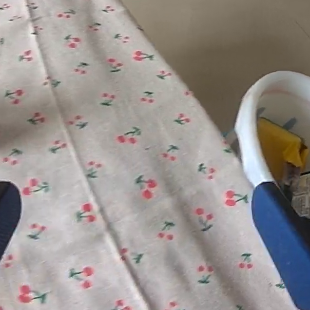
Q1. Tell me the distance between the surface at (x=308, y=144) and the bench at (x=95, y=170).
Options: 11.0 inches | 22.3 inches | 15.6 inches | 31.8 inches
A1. 11.0 inches

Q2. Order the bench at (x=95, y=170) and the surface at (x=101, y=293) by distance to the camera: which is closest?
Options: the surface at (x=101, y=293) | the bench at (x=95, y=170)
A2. the surface at (x=101, y=293)

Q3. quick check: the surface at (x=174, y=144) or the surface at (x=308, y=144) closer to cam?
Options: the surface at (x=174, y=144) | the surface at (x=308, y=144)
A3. the surface at (x=174, y=144)

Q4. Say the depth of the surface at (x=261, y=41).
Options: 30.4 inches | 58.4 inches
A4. 30.4 inches

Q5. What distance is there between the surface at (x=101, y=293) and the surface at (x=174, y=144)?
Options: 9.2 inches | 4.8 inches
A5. 4.8 inches

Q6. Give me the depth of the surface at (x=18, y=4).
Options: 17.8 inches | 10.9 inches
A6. 10.9 inches

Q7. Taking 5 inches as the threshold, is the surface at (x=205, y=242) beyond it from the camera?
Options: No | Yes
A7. Yes

